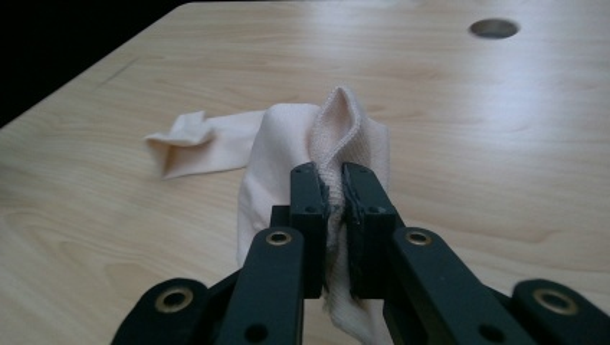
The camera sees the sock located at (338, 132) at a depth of 0.116 m.
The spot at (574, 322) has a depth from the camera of 0.052 m.
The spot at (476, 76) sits 0.293 m from the camera.
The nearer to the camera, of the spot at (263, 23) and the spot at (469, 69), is the spot at (469, 69).
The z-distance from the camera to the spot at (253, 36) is 0.449 m.
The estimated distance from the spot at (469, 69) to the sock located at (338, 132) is 0.253 m.
